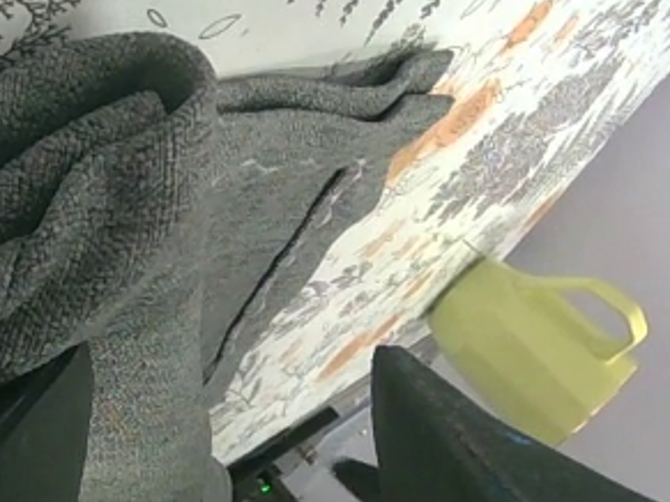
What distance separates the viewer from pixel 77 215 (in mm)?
120

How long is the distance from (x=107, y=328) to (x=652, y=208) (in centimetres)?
58.3

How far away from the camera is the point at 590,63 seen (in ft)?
1.338

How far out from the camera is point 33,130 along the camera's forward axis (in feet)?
0.409

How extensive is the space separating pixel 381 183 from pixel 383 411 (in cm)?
15.5

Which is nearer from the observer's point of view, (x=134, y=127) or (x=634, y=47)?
(x=134, y=127)

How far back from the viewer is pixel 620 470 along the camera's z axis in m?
0.726

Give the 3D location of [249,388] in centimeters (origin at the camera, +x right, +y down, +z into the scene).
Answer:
(-3.7, 5.8, 38.4)

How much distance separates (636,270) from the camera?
683mm

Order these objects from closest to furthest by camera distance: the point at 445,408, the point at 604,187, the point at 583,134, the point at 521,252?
the point at 445,408
the point at 583,134
the point at 604,187
the point at 521,252

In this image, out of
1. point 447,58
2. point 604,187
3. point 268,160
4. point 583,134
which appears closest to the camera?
point 268,160

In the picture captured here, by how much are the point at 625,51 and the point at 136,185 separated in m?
0.369

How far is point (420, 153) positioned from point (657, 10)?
18.3 cm

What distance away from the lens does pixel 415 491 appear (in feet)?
0.367

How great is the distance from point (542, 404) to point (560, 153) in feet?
0.480

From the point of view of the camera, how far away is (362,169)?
25.7cm

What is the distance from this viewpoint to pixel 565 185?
63.7 cm

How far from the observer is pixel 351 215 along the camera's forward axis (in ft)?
0.937

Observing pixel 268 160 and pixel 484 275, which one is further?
pixel 484 275

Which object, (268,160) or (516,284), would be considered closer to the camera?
(268,160)

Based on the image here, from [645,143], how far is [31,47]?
0.593 m

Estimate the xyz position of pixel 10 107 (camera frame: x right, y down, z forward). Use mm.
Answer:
(-45, -20, 121)

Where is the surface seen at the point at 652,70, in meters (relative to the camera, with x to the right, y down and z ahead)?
(0.185, -0.106, 0.550)
